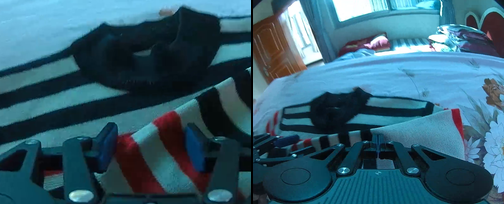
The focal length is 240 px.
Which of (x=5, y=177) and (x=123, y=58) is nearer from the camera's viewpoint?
(x=5, y=177)

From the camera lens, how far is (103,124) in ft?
0.60

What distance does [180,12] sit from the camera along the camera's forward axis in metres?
0.25

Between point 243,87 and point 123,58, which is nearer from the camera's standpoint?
point 243,87

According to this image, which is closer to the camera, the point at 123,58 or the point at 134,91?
the point at 134,91

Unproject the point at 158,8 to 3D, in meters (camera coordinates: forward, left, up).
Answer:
(0.281, -0.042, 0.119)

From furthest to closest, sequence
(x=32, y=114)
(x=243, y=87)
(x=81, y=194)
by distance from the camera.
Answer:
(x=32, y=114), (x=243, y=87), (x=81, y=194)

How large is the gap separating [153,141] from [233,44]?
0.14 m

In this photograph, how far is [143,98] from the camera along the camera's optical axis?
0.637ft

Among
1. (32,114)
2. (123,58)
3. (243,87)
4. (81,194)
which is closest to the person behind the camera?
(81,194)

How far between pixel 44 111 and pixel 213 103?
0.14m

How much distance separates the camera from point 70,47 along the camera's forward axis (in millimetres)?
239

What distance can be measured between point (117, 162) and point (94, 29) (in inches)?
6.15

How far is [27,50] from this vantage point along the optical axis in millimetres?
261

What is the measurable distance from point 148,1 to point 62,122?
0.663 feet

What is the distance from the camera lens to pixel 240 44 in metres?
0.22

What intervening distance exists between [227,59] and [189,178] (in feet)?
0.41

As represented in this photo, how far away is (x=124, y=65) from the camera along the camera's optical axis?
0.22 metres

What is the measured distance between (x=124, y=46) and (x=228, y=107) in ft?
0.39

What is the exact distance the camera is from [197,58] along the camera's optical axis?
21.1 cm

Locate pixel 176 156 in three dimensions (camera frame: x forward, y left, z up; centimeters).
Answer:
(14.9, -3.3, -3.6)

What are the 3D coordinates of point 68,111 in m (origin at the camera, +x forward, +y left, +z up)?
(0.194, 0.048, -0.009)

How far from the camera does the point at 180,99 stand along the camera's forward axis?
188 millimetres
